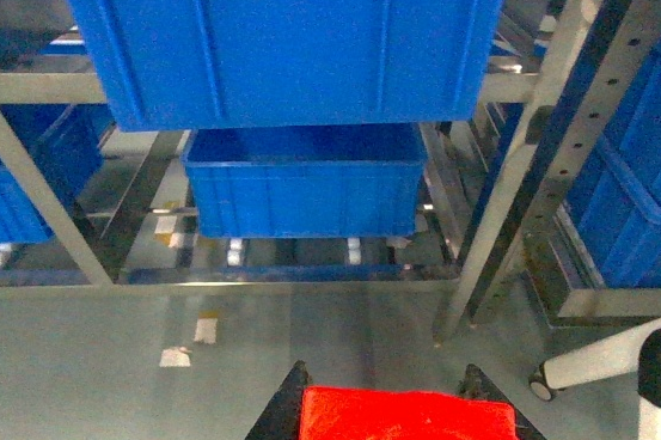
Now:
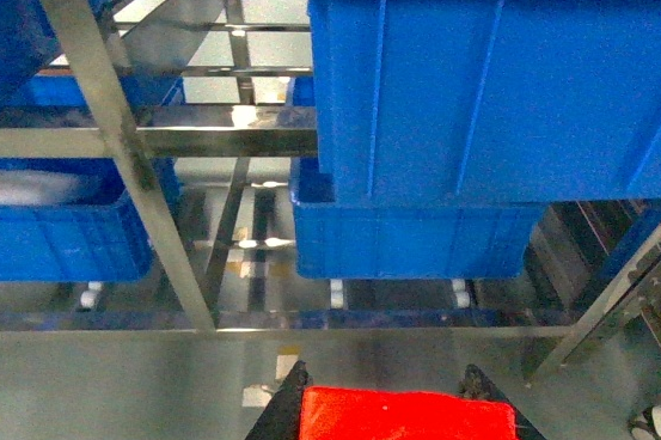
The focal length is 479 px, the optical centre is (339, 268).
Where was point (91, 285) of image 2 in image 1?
[1, 246]
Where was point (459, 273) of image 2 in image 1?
[354, 231]
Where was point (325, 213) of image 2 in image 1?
[216, 172]
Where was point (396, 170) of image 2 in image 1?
[160, 94]
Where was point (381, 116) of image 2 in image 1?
[127, 40]
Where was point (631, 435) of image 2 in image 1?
[531, 390]
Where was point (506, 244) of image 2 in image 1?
[394, 203]
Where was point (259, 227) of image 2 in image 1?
[190, 200]
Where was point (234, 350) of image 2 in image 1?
[157, 315]
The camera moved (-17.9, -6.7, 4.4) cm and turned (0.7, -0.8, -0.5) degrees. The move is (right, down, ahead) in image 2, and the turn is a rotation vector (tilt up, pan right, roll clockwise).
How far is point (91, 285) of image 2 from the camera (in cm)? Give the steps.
Match in image 1: (1, 246)
Lens distortion: small
Corrected for the turn = (1, 246) rotated by (-0.7, 0.8, 0.5) degrees = (11, 249)
Disparity in x = 11 - 91 = -80 px
Pixels from centre = 11 - 339 = -328 px
Depth = (focal length * move right - pixels from centre * move ahead) / disparity = (479 * (-17.9) - (-328) * 4.4) / (-80) = (-8574.1 - (-1443.2)) / (-80) = -7130.9 / (-80) = 89.1 cm
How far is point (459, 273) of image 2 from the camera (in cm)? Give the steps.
Match in image 1: (354, 231)
Lens distortion: small
Corrected for the turn = (354, 231) rotated by (-0.7, 0.8, 0.5) degrees = (361, 237)
Disparity in x = 361 - 459 = -98 px
Pixels from centre = 361 - 339 = 22 px
Depth = (focal length * move right - pixels from centre * move ahead) / disparity = (479 * (-17.9) - 22 * 4.4) / (-98) = (-8574.1 - 96.8) / (-98) = -8670.9 / (-98) = 88.5 cm
